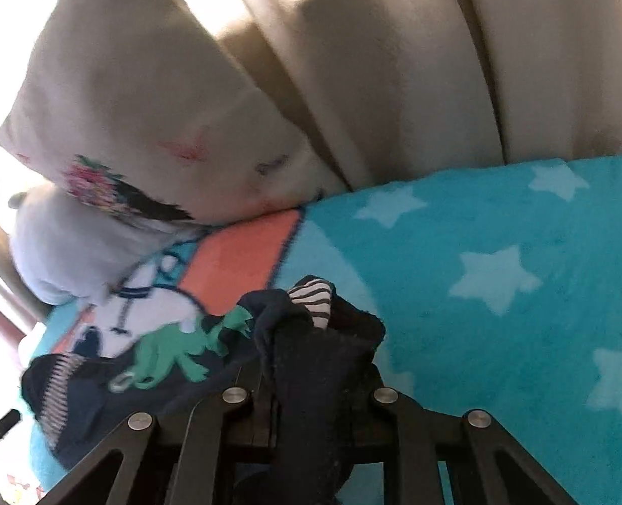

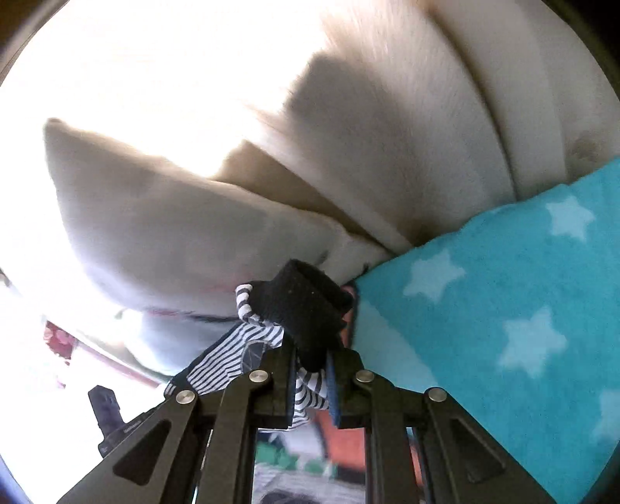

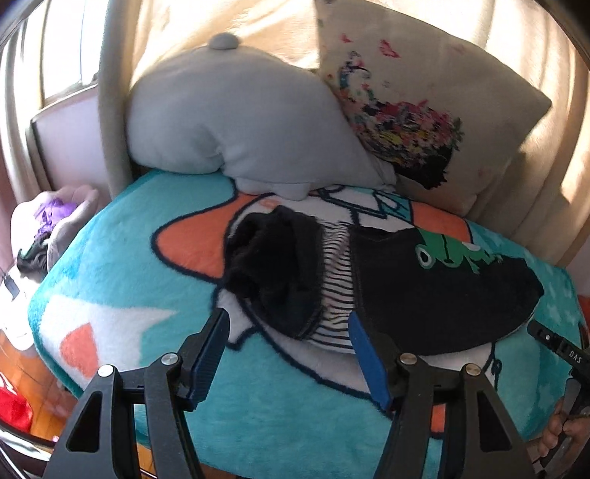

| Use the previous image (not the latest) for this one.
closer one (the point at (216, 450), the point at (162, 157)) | the point at (216, 450) |
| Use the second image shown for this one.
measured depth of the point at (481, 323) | 0.143 m |
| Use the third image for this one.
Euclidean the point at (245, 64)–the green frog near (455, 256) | 0.380 m |
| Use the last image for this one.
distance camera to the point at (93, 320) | 0.142 m |
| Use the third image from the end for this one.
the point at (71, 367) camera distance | 0.263 m |
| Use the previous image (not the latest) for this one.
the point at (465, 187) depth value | 0.167 m |
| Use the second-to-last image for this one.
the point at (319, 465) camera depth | 0.172 m |
